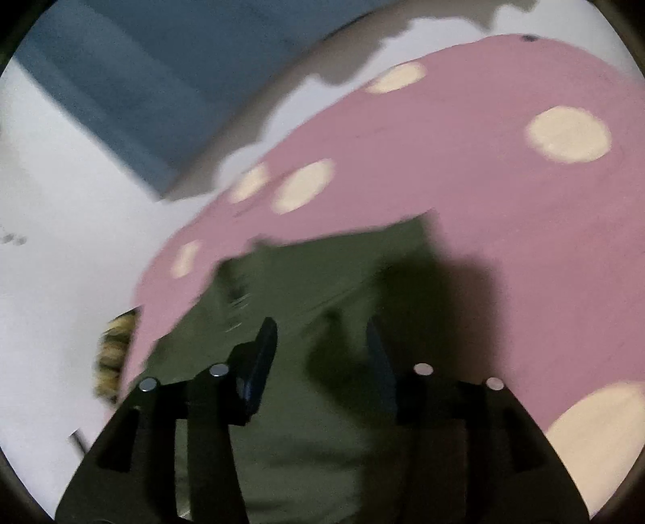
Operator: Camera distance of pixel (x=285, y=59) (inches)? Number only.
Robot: 17.7
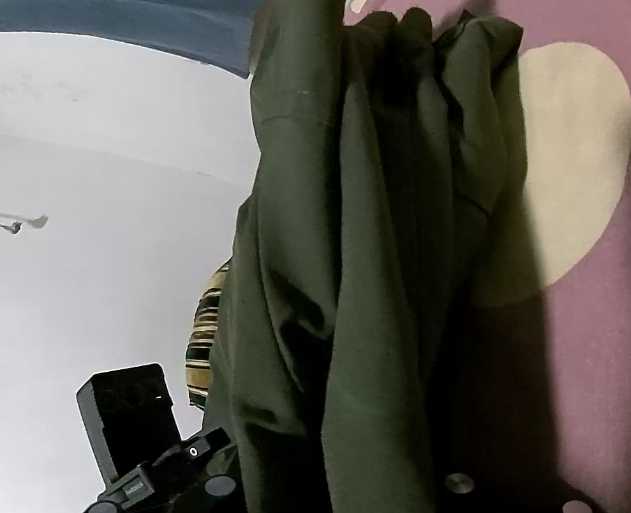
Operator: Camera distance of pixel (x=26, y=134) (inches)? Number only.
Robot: 46.3
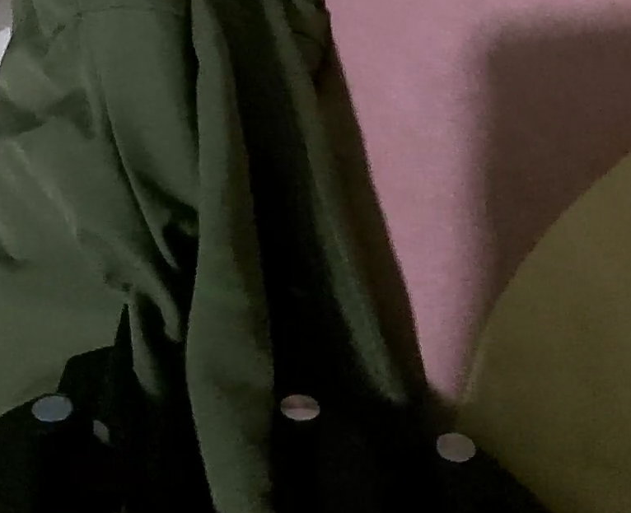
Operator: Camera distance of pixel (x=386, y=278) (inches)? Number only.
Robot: 4.4
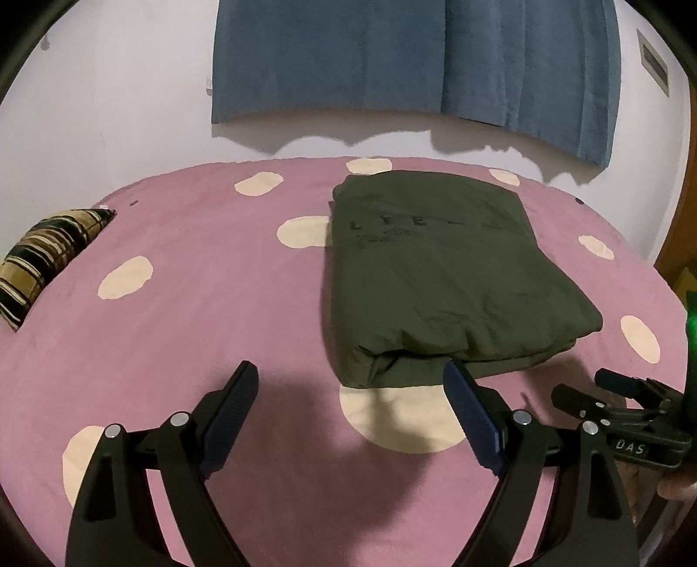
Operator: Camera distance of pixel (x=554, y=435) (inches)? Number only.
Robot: 2.4
